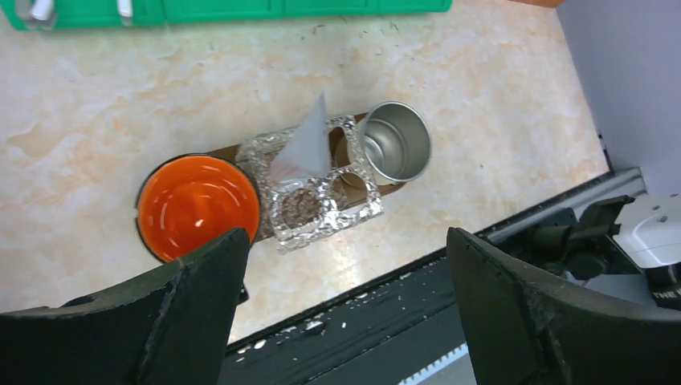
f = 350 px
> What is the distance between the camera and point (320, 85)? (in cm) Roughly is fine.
Its depth is about 43 centimeters.
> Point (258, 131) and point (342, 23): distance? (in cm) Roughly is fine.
Estimated: 19 centimeters.
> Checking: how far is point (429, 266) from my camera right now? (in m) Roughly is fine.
The camera is 0.45 meters from point (429, 266).
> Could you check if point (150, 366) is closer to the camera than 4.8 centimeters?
No
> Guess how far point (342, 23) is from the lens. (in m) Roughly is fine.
Maybe 0.45 meters.
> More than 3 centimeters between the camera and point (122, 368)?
Yes
